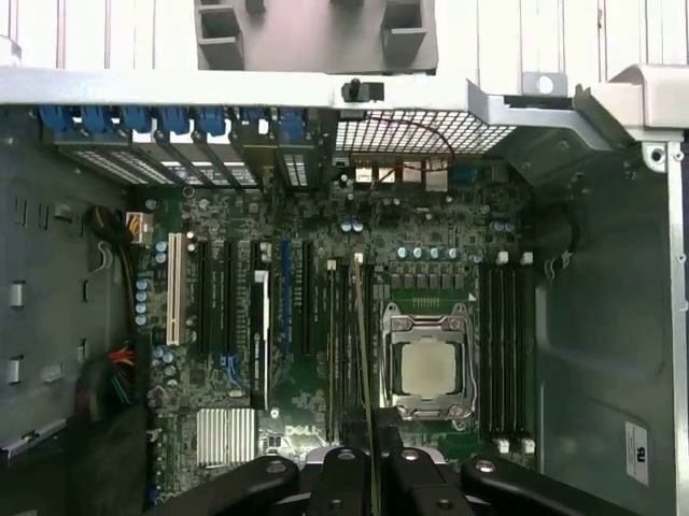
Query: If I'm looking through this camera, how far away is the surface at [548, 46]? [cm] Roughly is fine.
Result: 38 centimetres
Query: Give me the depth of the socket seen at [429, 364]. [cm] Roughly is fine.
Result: 34 centimetres
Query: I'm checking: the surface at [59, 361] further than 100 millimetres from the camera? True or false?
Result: true
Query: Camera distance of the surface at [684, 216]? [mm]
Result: 205 millimetres
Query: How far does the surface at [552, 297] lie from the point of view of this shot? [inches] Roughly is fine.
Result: 13 inches
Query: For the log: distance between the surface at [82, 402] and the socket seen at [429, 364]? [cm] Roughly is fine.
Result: 24 centimetres
